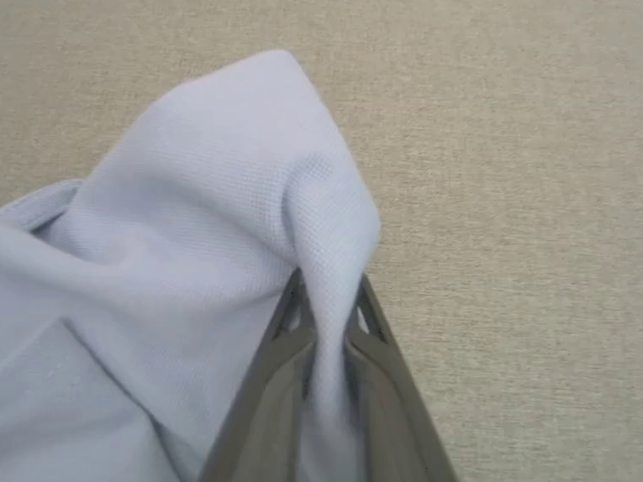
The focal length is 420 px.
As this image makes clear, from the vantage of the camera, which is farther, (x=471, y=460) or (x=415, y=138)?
(x=415, y=138)

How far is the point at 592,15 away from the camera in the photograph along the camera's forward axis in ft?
0.881

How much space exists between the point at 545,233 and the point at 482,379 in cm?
7.9

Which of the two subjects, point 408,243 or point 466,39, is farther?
point 466,39

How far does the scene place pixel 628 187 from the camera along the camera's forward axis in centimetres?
21.9

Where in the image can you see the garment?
(210, 216)

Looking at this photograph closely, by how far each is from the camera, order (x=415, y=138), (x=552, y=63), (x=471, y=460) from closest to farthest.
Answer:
(x=471, y=460) < (x=415, y=138) < (x=552, y=63)

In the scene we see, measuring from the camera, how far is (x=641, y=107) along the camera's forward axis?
241 mm

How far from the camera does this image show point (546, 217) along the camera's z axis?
0.208 meters

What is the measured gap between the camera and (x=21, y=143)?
0.705 feet

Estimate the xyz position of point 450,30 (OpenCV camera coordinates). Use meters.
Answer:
(0.080, -0.129, 0.255)

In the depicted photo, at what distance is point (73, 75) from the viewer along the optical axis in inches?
9.21

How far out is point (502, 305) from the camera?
7.48 inches

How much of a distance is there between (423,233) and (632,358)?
0.108 m

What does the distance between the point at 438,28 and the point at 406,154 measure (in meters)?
0.098

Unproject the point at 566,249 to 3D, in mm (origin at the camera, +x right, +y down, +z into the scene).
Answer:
(119, 4, 203)

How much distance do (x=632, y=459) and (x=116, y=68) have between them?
320mm

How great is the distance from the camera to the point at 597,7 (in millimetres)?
273
